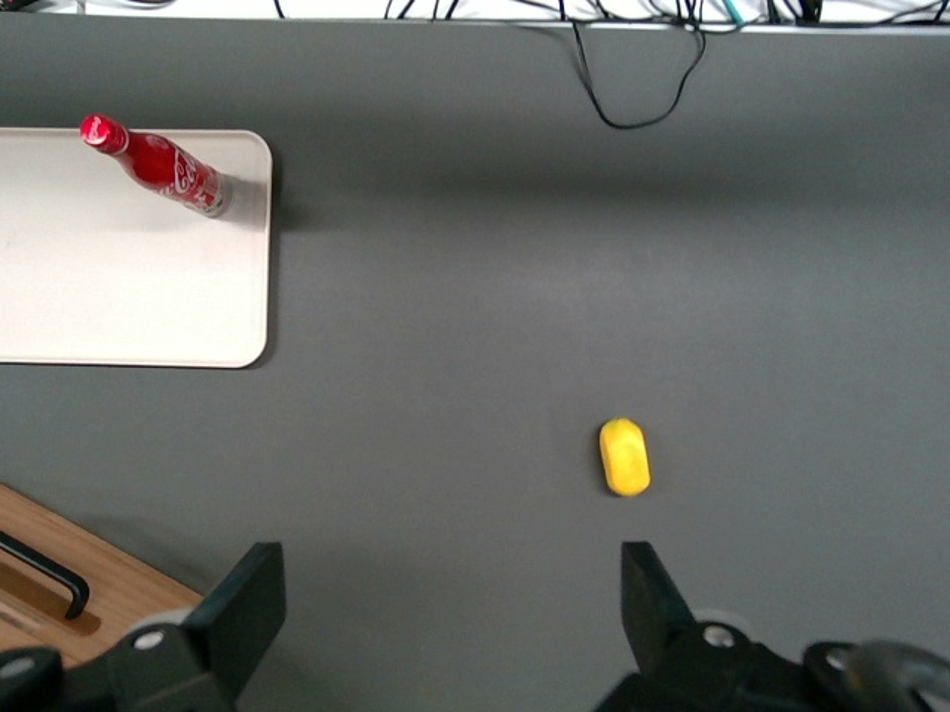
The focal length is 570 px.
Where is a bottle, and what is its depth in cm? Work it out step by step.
Pixel: (156, 163)
Endpoints: (142, 186), (169, 141)
Size in pixels = sqrt((169 - 142)^2 + (186 - 141)^2) = 52 px
Physical size ≈ 4.9 cm
Distance = focal length * physical size / size in pixels = 570 * 4.9 / 52 = 53.7 cm
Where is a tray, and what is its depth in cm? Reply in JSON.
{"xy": [116, 275], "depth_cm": 65.2}
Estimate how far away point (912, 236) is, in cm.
63.6
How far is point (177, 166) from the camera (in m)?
0.544
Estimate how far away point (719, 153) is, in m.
0.642
